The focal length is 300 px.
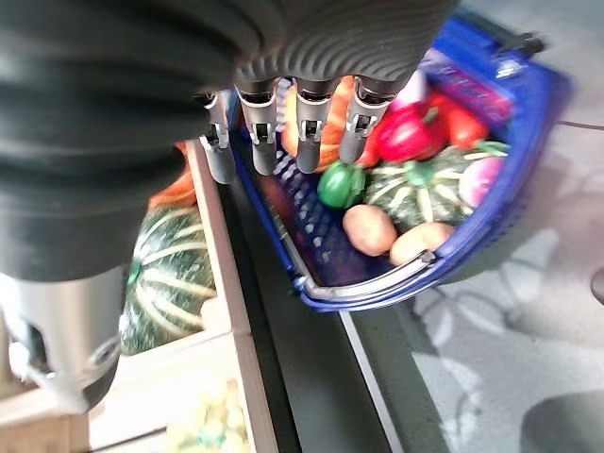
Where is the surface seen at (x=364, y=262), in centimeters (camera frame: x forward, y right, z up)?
(44.2, 11.4, -3.1)

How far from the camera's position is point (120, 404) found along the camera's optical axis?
0.453 meters

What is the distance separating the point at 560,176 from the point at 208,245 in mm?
585

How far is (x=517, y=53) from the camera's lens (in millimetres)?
228

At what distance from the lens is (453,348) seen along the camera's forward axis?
0.602 meters

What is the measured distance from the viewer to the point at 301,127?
0.513 ft

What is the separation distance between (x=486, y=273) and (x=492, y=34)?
0.456 m

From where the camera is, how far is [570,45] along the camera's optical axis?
19.44 inches

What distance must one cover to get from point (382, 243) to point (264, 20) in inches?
16.55

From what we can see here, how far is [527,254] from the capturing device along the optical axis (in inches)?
20.75

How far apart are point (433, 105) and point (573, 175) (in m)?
0.279

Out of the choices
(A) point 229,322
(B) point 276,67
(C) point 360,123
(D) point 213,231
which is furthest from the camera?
(D) point 213,231

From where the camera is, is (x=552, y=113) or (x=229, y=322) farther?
(x=229, y=322)

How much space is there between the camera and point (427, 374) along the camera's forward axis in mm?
628

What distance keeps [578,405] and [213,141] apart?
2.185ft

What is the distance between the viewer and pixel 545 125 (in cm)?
22.8

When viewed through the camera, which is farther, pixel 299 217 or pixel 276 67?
pixel 299 217

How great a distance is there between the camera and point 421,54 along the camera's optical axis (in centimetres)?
8.5

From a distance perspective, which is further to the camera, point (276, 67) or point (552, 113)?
point (552, 113)

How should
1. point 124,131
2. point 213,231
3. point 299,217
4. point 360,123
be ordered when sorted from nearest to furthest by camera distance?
1. point 124,131
2. point 360,123
3. point 213,231
4. point 299,217

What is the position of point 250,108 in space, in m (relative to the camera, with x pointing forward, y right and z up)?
(0.133, -0.017, 0.060)

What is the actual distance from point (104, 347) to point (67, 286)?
0.072 ft

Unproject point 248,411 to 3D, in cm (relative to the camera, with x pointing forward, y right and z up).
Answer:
(28.7, -3.8, -16.3)
